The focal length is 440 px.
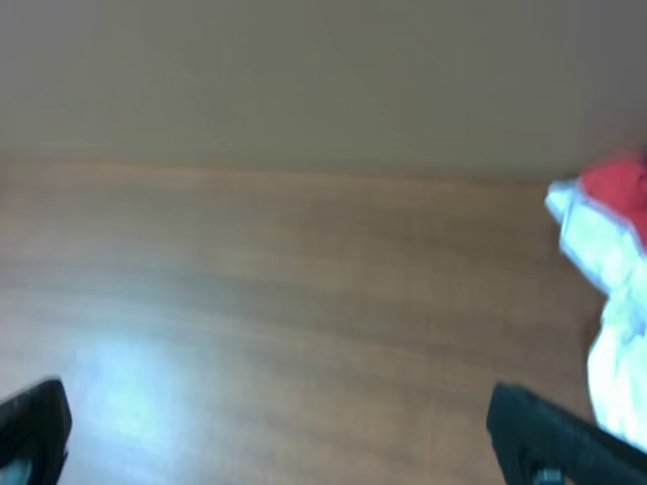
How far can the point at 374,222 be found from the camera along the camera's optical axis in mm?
532

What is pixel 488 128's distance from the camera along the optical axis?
486 mm

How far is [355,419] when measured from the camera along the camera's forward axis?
399 mm

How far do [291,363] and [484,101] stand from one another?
1.085 ft

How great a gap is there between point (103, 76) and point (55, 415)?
0.561 metres

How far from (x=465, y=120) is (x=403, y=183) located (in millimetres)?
111

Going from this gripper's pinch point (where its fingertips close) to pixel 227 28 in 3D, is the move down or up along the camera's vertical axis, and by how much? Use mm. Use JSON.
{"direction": "up", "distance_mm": 257}

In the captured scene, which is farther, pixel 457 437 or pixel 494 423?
pixel 457 437

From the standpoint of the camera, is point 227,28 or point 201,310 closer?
point 227,28

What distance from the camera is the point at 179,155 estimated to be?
636mm

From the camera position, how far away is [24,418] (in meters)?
0.073

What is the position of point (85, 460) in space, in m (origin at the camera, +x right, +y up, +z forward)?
(-0.232, -0.212, 0.406)

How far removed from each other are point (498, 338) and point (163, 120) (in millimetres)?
485

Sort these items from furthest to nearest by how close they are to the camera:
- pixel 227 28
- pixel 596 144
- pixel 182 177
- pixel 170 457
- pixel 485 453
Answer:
pixel 182 177, pixel 596 144, pixel 227 28, pixel 170 457, pixel 485 453

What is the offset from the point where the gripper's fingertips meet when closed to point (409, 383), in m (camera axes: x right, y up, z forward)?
(0.086, -0.096, 0.318)

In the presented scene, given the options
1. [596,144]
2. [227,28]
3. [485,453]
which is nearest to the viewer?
[485,453]

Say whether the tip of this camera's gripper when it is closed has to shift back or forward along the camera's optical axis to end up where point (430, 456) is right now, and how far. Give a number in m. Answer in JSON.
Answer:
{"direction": "forward", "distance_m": 0.279}

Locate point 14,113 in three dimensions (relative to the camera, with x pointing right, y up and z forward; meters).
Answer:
(-0.477, 0.199, 0.633)

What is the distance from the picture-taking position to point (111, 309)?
510 mm

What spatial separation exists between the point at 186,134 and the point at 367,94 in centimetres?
26.3

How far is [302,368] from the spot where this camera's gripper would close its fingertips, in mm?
352

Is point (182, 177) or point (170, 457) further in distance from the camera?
point (182, 177)

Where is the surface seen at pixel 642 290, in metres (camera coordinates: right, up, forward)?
(0.279, -0.042, 0.404)

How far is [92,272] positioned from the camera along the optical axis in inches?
21.62

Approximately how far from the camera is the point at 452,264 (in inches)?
18.99

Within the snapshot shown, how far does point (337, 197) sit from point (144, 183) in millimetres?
298

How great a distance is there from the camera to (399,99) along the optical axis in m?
0.476
